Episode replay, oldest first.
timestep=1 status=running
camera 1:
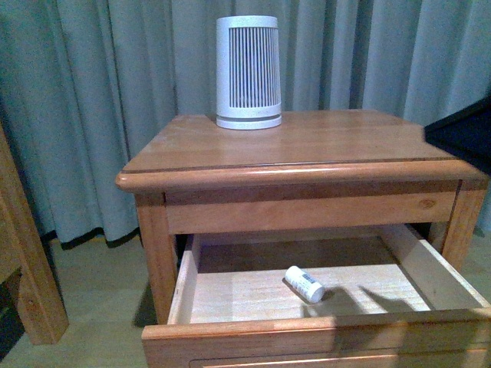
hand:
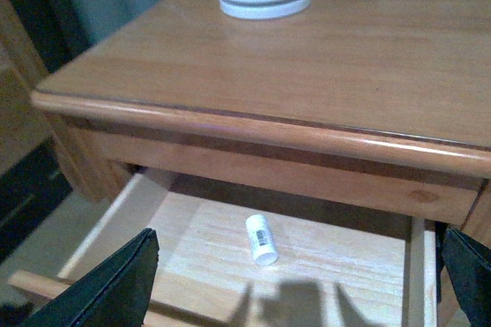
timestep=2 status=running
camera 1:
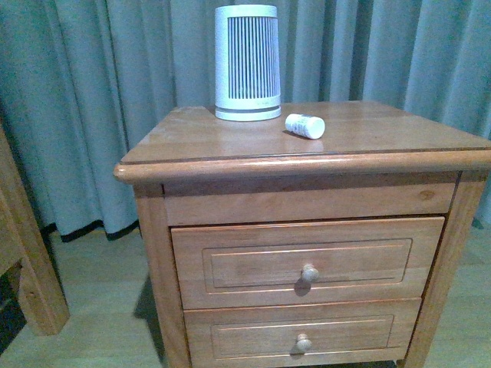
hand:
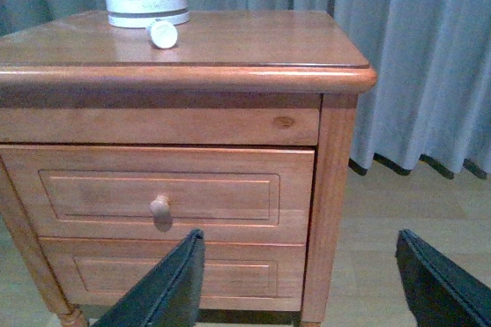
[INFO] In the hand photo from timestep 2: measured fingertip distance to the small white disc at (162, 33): 41.5 centimetres.
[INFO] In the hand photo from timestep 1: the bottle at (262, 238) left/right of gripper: Left.
